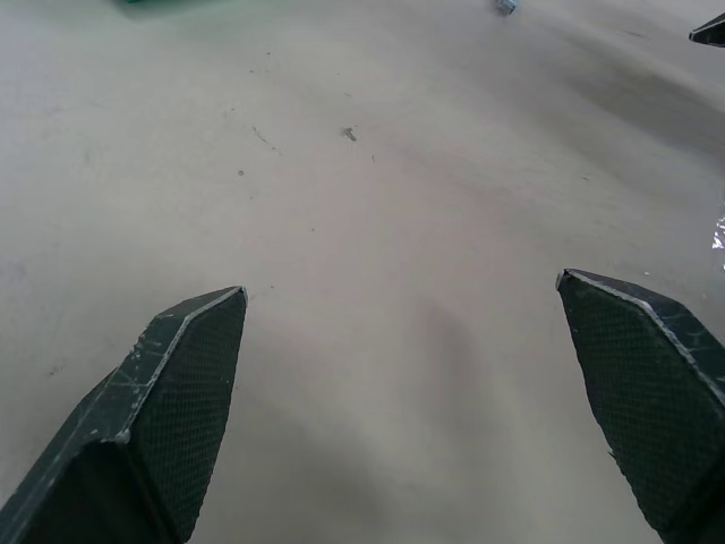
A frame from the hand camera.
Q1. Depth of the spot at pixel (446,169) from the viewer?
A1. 19.0 centimetres.

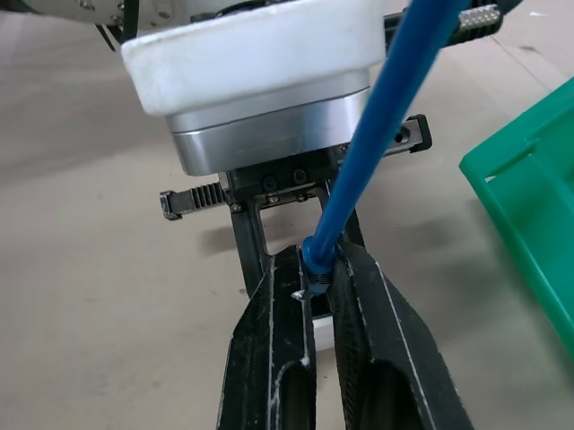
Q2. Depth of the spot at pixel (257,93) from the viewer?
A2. 8.1 centimetres.

